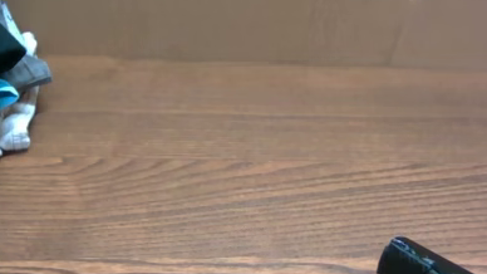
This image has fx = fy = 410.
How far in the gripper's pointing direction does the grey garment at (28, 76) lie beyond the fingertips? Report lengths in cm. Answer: Looks like 30.3 cm.
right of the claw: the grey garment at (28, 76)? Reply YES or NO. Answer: NO
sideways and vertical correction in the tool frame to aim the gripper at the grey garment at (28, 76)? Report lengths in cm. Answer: Go 16.0 cm left and 7.6 cm down.
